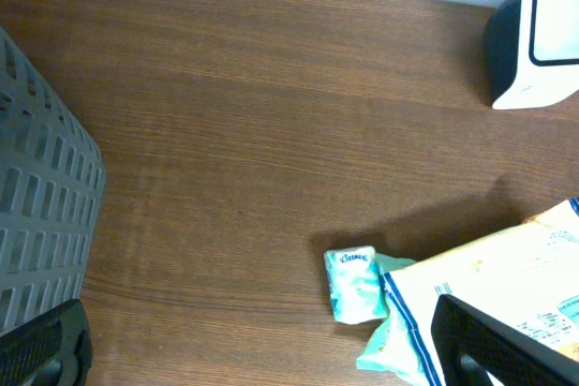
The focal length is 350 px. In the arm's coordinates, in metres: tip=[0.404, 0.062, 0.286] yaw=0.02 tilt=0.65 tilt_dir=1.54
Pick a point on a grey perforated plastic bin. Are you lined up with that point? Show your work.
Grey perforated plastic bin: at (12, 167)
Where the gripper would land, going straight down: (251, 275)
Error right in the picture ≈ -0.146 m
Error up in the picture ≈ 0.069 m
Picture right, in the arm's axes = (cos(yaw), sin(yaw)) = (cos(0.02), sin(0.02)) = (1.000, 0.020)
Picture up, in the arm's axes = (-sin(yaw), cos(yaw)) = (-0.020, 1.000)
Move = error right × picture right + error up × picture up = -0.146 × (1.000, 0.020) + 0.069 × (-0.020, 1.000) = (-0.147, 0.066) m
New position = tip + move = (0.404, 0.062) + (-0.147, 0.066) = (0.257, 0.128) m
Distance to move = √((-0.147)² + 0.066²) = 0.161 m
Lined up (within 0.02 m)? 0.161 ≥ 0.02, so no
